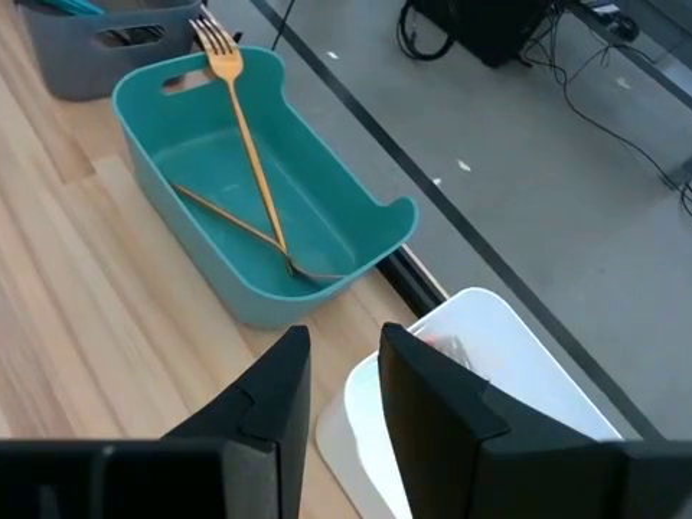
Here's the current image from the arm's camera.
Operator: need to line the fingers up with the teal bin near (208,247), which way, left or right?
Robot: Left.
Operator: How far ahead of your fingertips is the teal bin near (208,247), counting only the way the gripper faces (centimetres)?
Robot: 16.9 cm.
